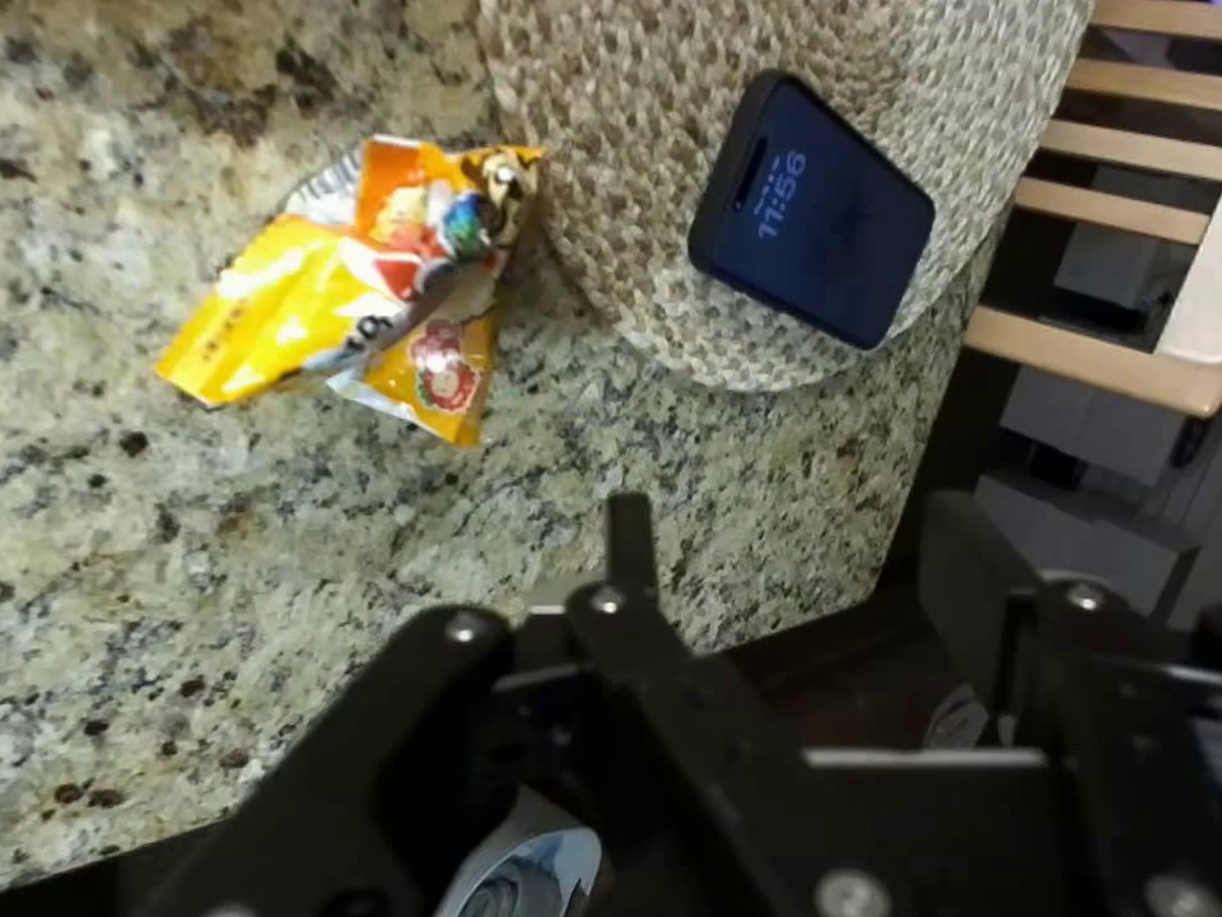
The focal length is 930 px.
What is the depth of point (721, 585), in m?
0.441
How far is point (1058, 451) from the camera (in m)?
2.892
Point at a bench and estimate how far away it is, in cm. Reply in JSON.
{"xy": [64, 549], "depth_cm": 22.7}
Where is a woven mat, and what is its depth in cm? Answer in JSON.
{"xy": [623, 167], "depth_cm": 29.8}
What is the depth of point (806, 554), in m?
0.488
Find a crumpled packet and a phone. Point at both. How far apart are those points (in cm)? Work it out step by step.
Crumpled packet: at (311, 306), depth: about 20.1 cm
Phone: at (814, 217), depth: about 35.6 cm
Offset across the image: about 15.1 cm
Depth offset = 35.6 - 20.1 = 15.5 cm
Total distance = sqrt(offset across the image^2 + depth offset^2) = sqrt(15.1^2 + 15.5^2) = 21.6 cm
